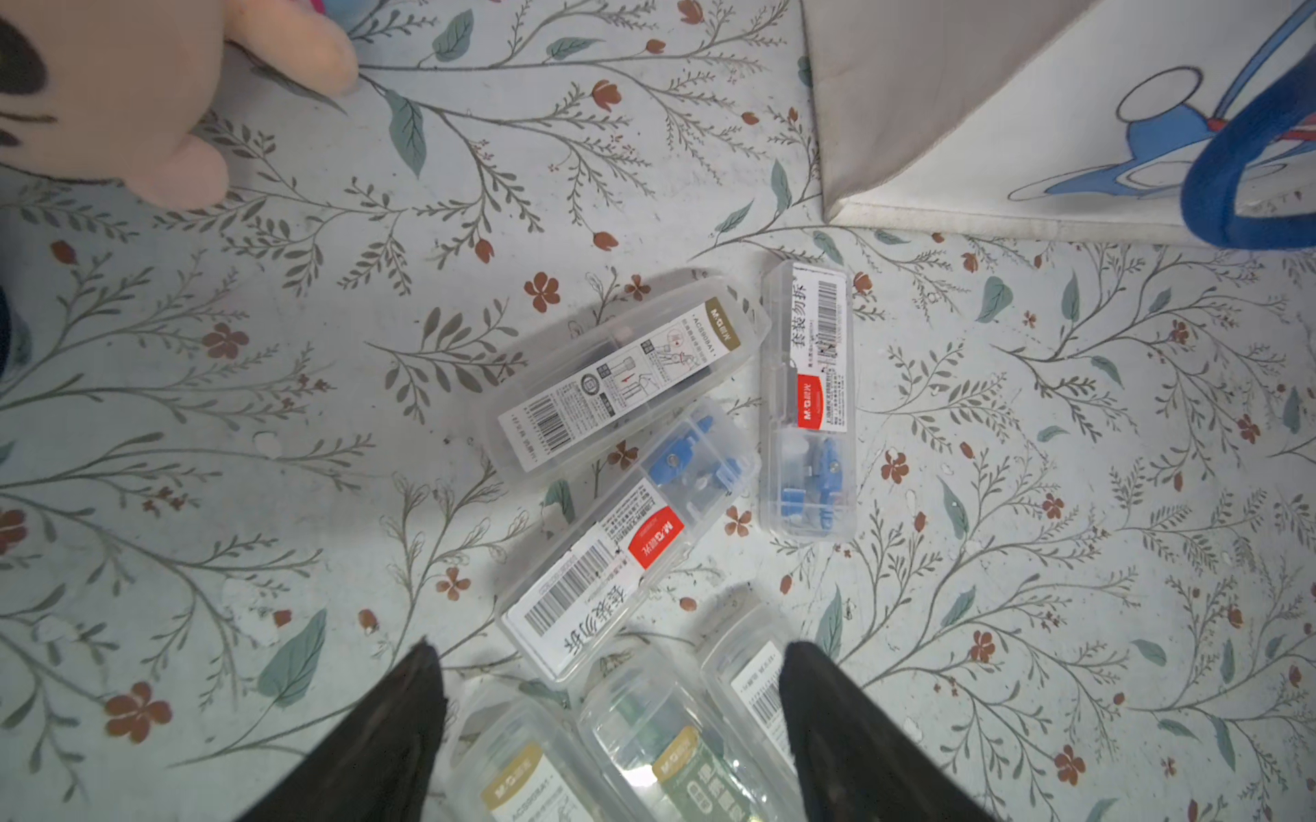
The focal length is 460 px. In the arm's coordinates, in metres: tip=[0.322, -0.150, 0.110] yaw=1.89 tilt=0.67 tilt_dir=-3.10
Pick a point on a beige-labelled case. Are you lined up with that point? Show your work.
Beige-labelled case: at (626, 370)
Going straight down, the gripper lands at: (577, 583)
Gap right in the picture ≈ 0.021 m
Gap up in the picture ≈ 0.084 m
Picture right, in the arm's axes = (cos(yaw), sin(yaw)) = (cos(1.89), sin(1.89)) = (-0.314, 0.949)
Picture up, in the arm's axes = (-sin(yaw), cos(yaw)) = (-0.949, -0.314)
Move = gap right × picture right + gap up × picture up = 0.021 × (-0.314, 0.949) + 0.084 × (-0.949, -0.314) = (-0.086, -0.006) m
Target = tip + move = (0.322, -0.150) + (-0.086, -0.006) = (0.236, -0.156) m
Length of the move = √((-0.086)² + (-0.006)²) = 0.086 m
Lined up (within 0.02 m)? 0.086 ≥ 0.02, so no
